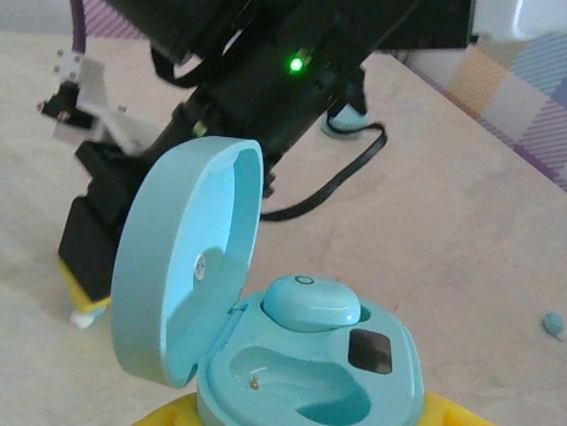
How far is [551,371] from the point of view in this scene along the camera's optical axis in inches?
15.36

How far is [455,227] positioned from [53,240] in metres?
0.393

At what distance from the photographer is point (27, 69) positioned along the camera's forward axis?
0.499 meters

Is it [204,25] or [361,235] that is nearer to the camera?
[204,25]

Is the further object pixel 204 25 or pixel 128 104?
pixel 128 104

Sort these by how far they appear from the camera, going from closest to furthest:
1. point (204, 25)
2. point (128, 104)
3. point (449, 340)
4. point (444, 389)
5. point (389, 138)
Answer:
point (204, 25)
point (444, 389)
point (449, 340)
point (128, 104)
point (389, 138)

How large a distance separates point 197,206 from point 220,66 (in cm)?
16.2

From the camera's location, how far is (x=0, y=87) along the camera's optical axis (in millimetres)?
462

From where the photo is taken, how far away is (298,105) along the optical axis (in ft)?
0.755

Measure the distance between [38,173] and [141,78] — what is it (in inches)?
8.07

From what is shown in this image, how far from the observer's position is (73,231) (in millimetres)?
263

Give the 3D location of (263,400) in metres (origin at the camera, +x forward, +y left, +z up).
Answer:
(0.071, 0.003, -0.028)

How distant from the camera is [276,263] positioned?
39.1 centimetres

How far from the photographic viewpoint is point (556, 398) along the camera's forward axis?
1.207 feet

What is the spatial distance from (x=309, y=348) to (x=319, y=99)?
16.2 centimetres

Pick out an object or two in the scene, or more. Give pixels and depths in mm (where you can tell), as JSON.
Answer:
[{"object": "seated earbud", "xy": [310, 302], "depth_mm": 97}, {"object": "lid", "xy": [185, 258]}, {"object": "loose earbud", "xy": [554, 323], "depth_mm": 426}, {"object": "table", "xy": [511, 233], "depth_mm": 548}]

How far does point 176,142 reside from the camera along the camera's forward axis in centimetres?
24.8

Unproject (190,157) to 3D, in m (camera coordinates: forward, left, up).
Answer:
(0.077, 0.014, 0.009)
